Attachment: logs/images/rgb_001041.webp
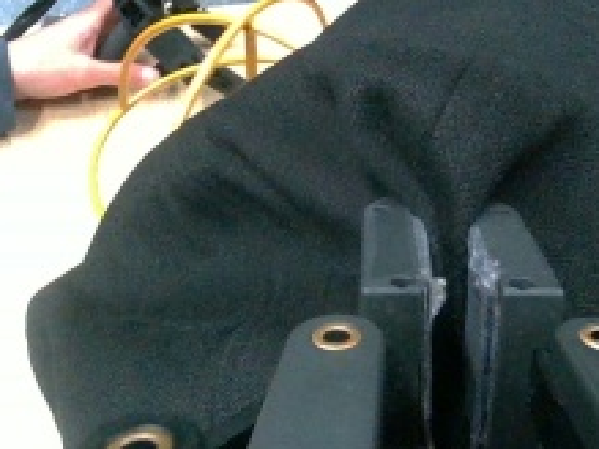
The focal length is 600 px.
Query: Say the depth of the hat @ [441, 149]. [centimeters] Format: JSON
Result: {"result_cm": 10.9}
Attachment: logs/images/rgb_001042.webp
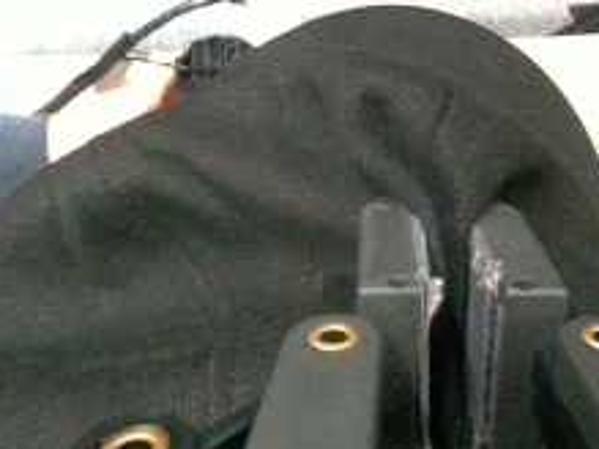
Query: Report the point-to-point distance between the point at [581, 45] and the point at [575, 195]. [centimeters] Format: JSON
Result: {"result_cm": 54.7}
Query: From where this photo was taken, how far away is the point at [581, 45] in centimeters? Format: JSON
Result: {"result_cm": 57.1}
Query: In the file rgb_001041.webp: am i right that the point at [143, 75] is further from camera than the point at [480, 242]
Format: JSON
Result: {"result": true}
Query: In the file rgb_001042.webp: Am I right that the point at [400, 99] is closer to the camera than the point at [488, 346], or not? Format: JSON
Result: {"result": false}
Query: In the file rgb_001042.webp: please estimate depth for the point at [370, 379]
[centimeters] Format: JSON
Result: {"result_cm": 6.6}
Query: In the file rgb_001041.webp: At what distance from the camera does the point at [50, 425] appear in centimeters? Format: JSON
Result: {"result_cm": 40.3}
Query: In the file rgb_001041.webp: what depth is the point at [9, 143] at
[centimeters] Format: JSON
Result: {"result_cm": 54.7}
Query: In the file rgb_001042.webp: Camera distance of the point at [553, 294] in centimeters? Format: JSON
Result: {"result_cm": 7.3}
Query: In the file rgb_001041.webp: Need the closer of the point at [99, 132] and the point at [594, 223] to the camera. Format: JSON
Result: {"result": "point at [594, 223]"}
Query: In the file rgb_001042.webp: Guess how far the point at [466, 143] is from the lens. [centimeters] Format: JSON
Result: {"result_cm": 11.0}
